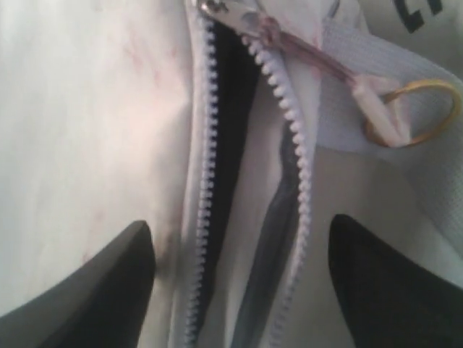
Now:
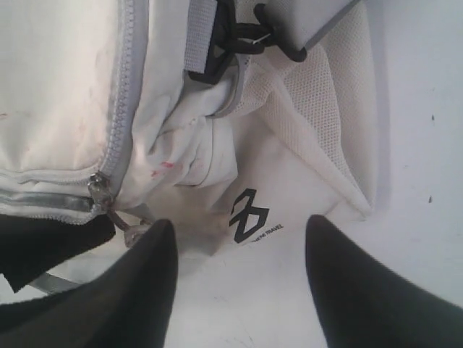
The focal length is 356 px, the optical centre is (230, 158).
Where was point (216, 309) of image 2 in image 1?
out of view
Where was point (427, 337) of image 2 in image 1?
on the gripper
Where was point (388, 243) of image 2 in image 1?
out of view
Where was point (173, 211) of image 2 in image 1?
out of view
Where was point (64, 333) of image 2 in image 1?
on the gripper
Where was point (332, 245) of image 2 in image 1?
on the gripper
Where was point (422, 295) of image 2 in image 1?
on the gripper
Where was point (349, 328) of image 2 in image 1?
on the gripper
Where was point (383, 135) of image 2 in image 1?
out of view
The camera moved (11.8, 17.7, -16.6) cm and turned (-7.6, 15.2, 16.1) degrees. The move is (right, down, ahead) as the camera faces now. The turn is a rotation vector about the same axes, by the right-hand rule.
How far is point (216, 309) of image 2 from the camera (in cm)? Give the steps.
Same point in image 1: out of view, so can't triangulate
Depth by eye ≈ 31.5 cm
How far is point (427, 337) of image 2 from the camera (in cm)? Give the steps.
Same point in image 1: it moves with the camera, so can't triangulate
Depth by eye ≈ 5.5 cm
